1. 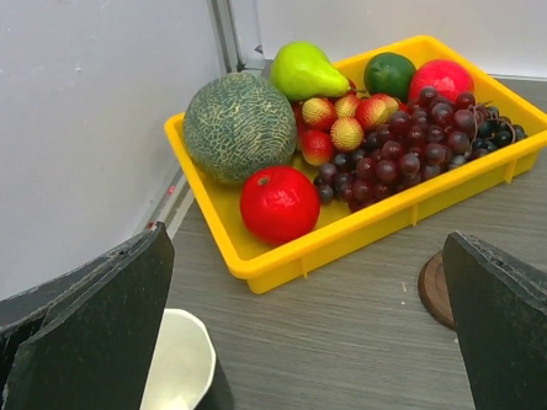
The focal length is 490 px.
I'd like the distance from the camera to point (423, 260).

0.457 metres.

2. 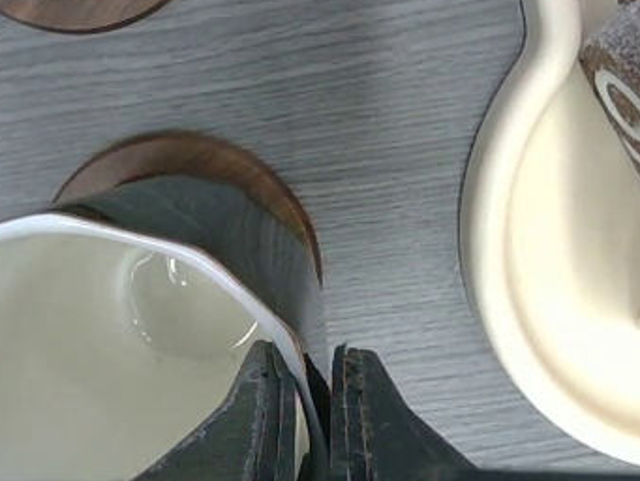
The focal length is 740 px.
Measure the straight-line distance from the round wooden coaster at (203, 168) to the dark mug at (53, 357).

0.074 metres.

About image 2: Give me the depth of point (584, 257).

0.231 metres.

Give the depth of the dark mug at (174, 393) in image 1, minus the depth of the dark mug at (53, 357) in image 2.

0.190 metres.

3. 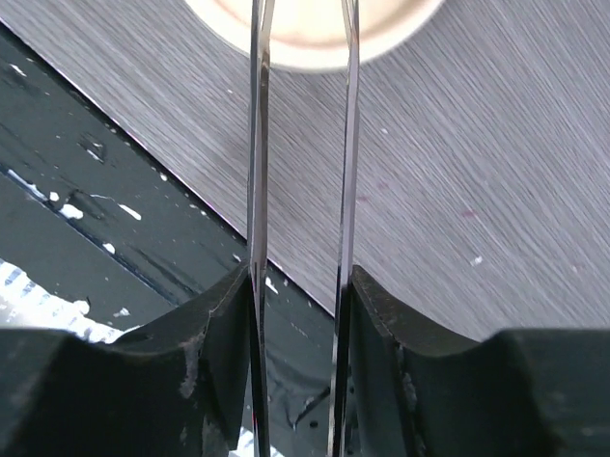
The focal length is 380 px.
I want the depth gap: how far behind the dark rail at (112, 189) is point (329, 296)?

0.033 metres.

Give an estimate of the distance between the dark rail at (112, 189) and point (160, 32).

0.092 metres.

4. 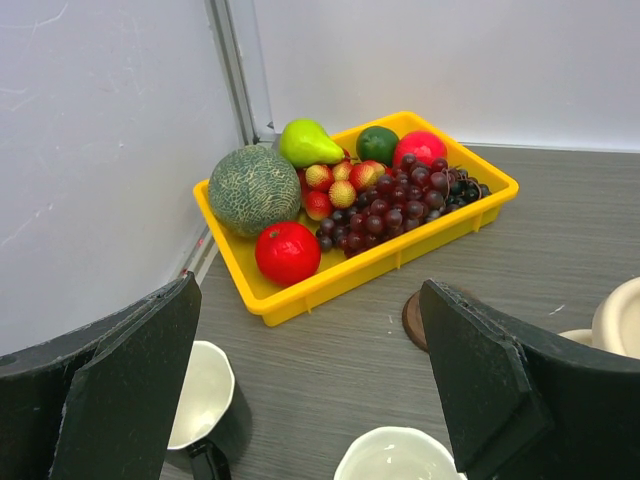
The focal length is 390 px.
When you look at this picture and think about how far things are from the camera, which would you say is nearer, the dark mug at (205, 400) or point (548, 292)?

The dark mug at (205, 400).

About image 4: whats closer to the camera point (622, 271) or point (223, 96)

Point (622, 271).

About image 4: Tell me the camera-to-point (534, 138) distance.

0.666 metres.

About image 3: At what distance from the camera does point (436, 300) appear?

0.261 metres.

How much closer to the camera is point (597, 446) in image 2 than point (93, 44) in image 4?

0.160 metres.

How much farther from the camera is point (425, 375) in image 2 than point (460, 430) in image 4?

0.134 metres.

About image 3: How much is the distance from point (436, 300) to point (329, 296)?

0.076 metres.

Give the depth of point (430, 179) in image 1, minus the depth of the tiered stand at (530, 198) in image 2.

0.221 metres.

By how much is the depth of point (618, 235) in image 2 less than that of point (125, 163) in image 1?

0.320 metres.

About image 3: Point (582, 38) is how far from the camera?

0.219 metres.

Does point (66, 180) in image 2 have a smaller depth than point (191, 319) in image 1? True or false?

True.

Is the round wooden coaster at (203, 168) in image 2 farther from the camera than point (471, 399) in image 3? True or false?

True.

